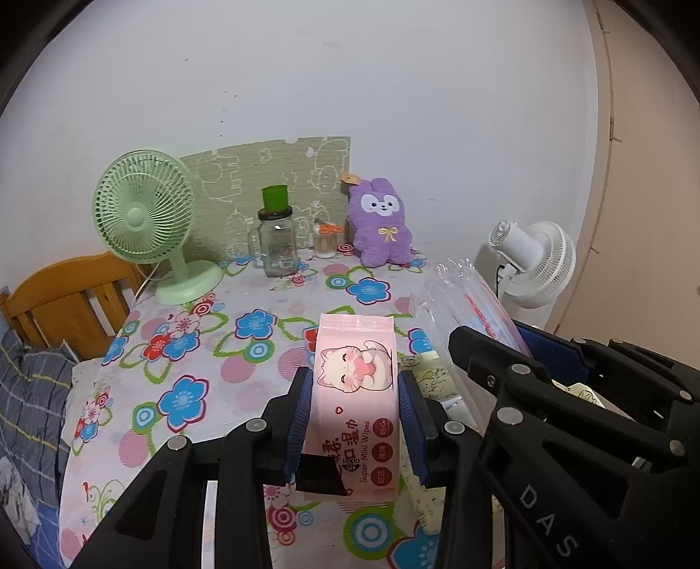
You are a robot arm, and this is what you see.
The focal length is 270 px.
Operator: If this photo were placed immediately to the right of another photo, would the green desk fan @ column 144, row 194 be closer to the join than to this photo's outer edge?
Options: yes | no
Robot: yes
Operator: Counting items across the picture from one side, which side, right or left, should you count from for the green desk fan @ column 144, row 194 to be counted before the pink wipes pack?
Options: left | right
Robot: left
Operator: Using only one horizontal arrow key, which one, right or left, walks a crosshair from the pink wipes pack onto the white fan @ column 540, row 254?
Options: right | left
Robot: right
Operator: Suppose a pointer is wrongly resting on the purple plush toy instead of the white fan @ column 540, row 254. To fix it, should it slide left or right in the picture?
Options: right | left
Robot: right
